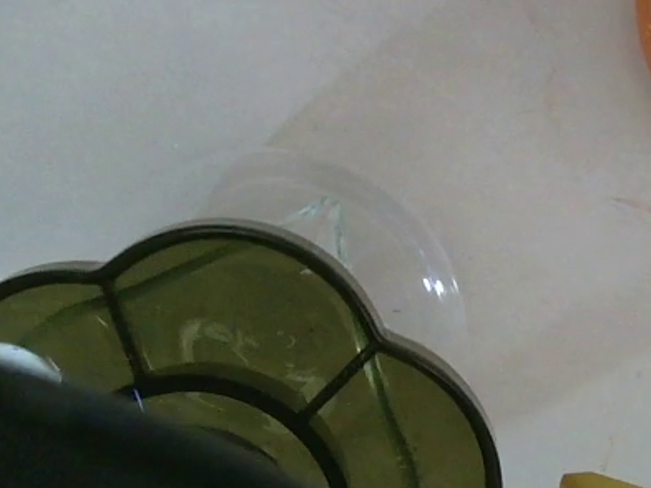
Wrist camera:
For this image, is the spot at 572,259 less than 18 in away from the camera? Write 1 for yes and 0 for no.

1

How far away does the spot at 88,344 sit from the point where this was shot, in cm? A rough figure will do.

10

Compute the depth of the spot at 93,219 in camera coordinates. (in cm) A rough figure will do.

22

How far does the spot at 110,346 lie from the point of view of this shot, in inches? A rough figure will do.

4

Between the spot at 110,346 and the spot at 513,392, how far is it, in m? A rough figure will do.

0.15

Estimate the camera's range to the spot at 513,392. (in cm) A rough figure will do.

21

